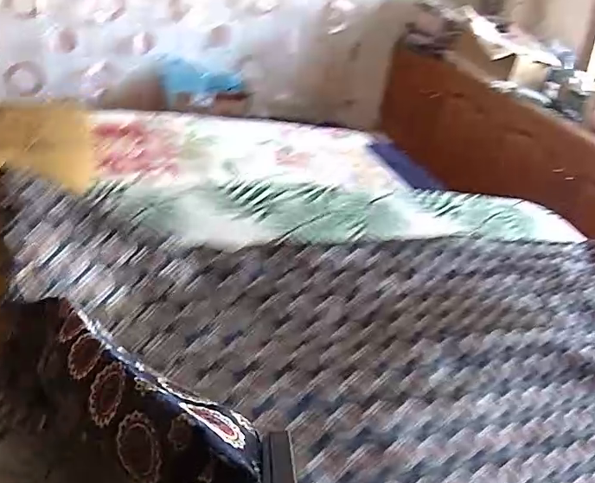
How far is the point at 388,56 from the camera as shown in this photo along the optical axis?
231.2cm

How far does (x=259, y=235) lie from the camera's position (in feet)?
1.338

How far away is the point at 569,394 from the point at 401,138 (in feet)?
6.914

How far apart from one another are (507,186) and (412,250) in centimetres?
150.2

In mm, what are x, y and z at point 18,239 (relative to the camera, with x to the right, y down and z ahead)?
(-129, -4, 226)

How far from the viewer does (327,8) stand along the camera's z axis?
2089mm

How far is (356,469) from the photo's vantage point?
22.3 cm

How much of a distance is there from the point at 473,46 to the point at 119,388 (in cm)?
204.6

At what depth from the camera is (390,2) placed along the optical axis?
217.2 cm

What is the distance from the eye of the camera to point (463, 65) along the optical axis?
1941mm

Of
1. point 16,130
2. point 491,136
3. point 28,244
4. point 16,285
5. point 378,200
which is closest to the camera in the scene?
point 16,285

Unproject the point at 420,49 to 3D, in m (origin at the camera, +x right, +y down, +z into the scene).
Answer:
(0.538, -0.842, 2.181)

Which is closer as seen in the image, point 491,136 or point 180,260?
point 180,260

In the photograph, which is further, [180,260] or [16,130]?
[16,130]

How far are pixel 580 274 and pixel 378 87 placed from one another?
6.775 ft

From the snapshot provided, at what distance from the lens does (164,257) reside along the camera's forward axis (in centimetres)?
31.3

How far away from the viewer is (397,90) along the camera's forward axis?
7.594 ft

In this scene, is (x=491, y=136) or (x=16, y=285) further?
(x=491, y=136)

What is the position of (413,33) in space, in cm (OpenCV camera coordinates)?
(52.7, -94.4, 223.9)

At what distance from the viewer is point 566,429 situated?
0.271 meters

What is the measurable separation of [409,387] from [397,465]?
5.5 centimetres

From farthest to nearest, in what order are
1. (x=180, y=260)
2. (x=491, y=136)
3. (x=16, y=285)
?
(x=491, y=136)
(x=180, y=260)
(x=16, y=285)

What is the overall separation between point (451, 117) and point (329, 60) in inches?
22.97
